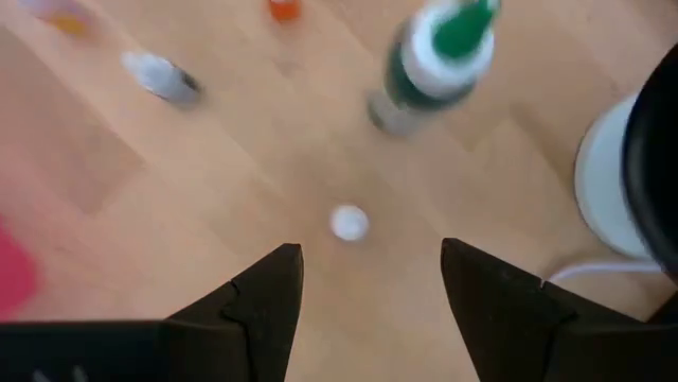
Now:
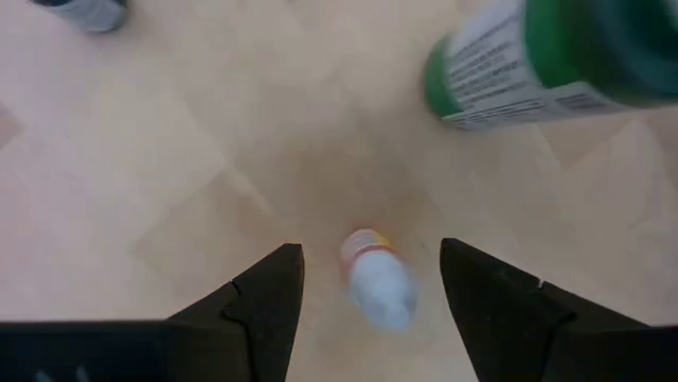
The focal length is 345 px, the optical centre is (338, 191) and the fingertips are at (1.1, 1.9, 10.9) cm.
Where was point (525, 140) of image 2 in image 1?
[439, 137]
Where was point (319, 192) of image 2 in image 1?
[315, 184]
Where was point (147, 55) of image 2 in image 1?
[213, 117]
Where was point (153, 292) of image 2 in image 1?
[220, 255]
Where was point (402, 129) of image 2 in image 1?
[362, 141]
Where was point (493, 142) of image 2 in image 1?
[420, 143]
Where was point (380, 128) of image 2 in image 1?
[349, 141]
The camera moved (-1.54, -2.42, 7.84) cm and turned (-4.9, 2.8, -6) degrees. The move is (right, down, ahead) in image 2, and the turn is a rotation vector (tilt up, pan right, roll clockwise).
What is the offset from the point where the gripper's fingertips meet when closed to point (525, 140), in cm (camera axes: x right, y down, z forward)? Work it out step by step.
Match in image 1: (439, 137)
Lens distortion: small
With the camera's turn undone = (439, 137) rotated by (4.9, -2.8, 6) degrees = (429, 117)
Disparity in x = 429 − 525 = -96 px
Pixels from centre = 429 − 338 = 91 px
Depth = (focal length × move right − pixels from centre × move ahead) ÷ disparity = (345 × (-1.54) − 91 × 7.84) ÷ (-96) = (-531.3 − 713.44) ÷ (-96) = -1244.74 ÷ (-96) = 13.0 cm
Right of the camera = (x − centre x) × depth ÷ focal length = (525 − 338) × 13.0 ÷ 345 = 7.0 cm
Down from the camera = (y − centre y) × depth ÷ focal length = (140 − 191) × 13.0 ÷ 345 = -1.9 cm
Offset = (right, down, depth) − fingertips = (7.0, -1.9, 13.0) − (1.1, 1.9, 10.9) = (5.9, -3.8, 2.1) cm
Between the fingers? no
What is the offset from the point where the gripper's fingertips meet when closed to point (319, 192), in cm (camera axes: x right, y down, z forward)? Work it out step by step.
Match in image 1: (315, 184)
Lens distortion: small
With the camera's turn undone = (315, 184) rotated by (4.9, -2.8, 6) degrees = (300, 151)
Disparity in y = 151 − 192 = -41 px
Pixels from centre = 151 − 191 = -40 px
Depth = (focal length × move down − pixels from centre × move ahead) ÷ disparity = (345 × (-2.42) − (-40) × 7.84) ÷ (-41) = (-834.9 − (-313.6)) ÷ (-41) = -521.3 ÷ (-41) = 12.7 cm
Right of the camera = (x − centre x) × depth ÷ focal length = (319 − 338) × 12.7 ÷ 345 = -0.7 cm
Down from the camera = (y − centre y) × depth ÷ focal length = (192 − 191) × 12.7 ÷ 345 = 0.0 cm
Offset = (right, down, depth) − fingertips = (-0.7, 0.0, 12.7) − (1.1, 1.9, 10.9) = (-1.8, -1.9, 1.8) cm
Between the fingers? no
